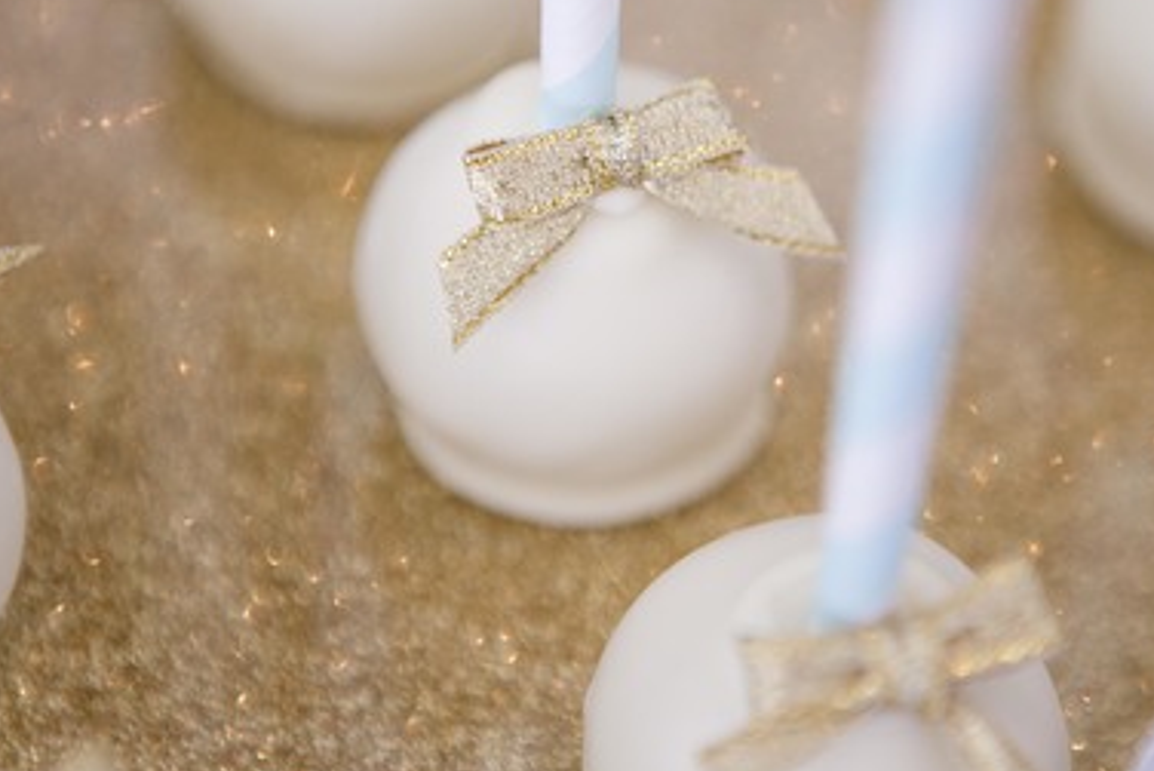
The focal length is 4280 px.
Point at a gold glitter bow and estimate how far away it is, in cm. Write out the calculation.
Location: (609, 161)
Endpoints: (440, 256), (796, 173)
Apparent span = √((796 − 440)² + (256 − 173)²) = 366 px
Physical span ≈ 3.0 cm
Depth = focal length × physical span ÷ apparent span = 4280 × 3.0 ÷ 366 = 35.1 cm
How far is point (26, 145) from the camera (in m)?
0.385
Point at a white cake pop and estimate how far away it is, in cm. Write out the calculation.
Location: (569, 336)
Endpoints: (366, 207), (753, 453)
Apparent span = √((753 − 366)² + (453 − 207)²) = 459 px
Physical span ≈ 3.8 cm
Depth = focal length × physical span ÷ apparent span = 4280 × 3.8 ÷ 459 = 35.4 cm
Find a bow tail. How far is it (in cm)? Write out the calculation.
Location: (753, 204)
Endpoints: (649, 182), (836, 234)
Apparent span = √((836 − 649)² + (234 − 182)²) = 194 px
Physical span ≈ 1.6 cm
Depth = focal length × physical span ÷ apparent span = 4280 × 1.6 ÷ 194 = 35.3 cm
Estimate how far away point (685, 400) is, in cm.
35.7
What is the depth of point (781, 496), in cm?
36.7
